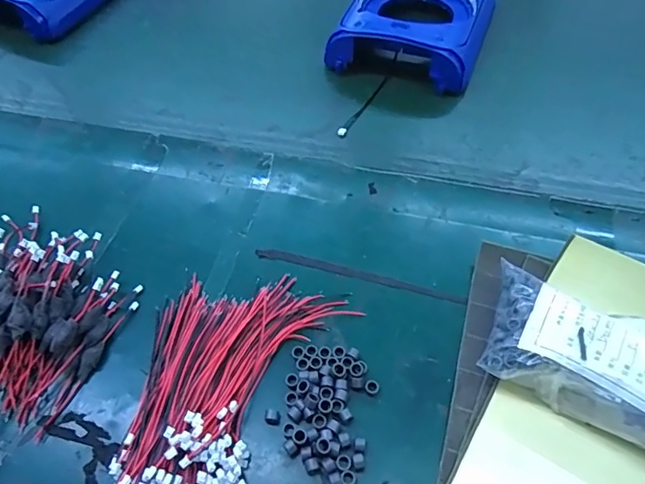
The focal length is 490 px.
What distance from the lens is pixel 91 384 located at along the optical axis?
0.372 metres

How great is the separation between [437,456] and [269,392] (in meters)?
0.125

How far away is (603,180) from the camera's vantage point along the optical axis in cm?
48.7

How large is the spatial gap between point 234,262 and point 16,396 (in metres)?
0.197

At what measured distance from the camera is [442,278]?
42.6 cm

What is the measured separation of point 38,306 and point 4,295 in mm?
26

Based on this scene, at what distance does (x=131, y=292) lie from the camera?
0.411 m

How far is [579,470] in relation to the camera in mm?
333

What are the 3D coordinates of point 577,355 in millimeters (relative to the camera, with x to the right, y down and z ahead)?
(162, 72, 323)

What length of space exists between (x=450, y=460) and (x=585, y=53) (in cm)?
51.6

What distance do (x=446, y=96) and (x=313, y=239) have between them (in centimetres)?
25.1

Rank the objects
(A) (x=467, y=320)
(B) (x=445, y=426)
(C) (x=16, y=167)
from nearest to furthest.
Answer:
(B) (x=445, y=426)
(A) (x=467, y=320)
(C) (x=16, y=167)

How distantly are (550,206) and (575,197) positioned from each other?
27 mm

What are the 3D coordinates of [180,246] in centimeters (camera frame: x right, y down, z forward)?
(-13.2, 0.4, 44.3)

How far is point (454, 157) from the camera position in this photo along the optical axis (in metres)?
0.515

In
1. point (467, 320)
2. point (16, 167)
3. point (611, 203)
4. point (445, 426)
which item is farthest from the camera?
point (16, 167)

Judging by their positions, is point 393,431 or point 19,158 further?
point 19,158

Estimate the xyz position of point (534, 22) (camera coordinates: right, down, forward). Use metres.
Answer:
(0.284, -0.297, 0.665)

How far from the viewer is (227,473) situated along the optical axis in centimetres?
32.2

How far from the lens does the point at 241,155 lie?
0.512 m

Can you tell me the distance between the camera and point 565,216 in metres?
0.462

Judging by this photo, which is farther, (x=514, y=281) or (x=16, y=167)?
(x=16, y=167)

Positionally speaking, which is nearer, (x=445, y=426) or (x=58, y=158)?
(x=445, y=426)
